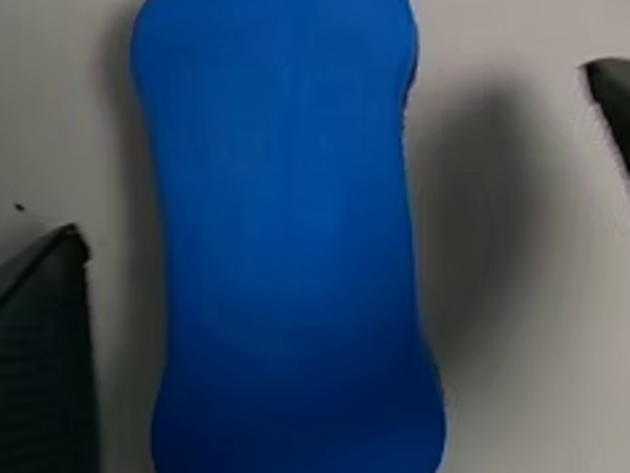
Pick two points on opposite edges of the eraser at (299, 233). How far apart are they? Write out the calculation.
Physical size ≈ 3.5 cm
Edges: (163, 244), (412, 225)
Size in pixels = √((412 - 163)² + (244 - 225)²) = 250 px
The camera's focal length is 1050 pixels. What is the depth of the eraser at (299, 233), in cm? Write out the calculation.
Distance from the camera = focal length × physical size / size in pixels = 1050 × 3.5 / 250 = 14.7 cm
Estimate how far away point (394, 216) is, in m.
0.149
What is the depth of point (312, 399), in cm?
14.7
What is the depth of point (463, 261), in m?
0.167
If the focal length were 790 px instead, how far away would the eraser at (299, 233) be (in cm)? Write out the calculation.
Distance from the camera = focal length × physical size / size in pixels = 790 × 3.5 / 250 = 11.1 cm
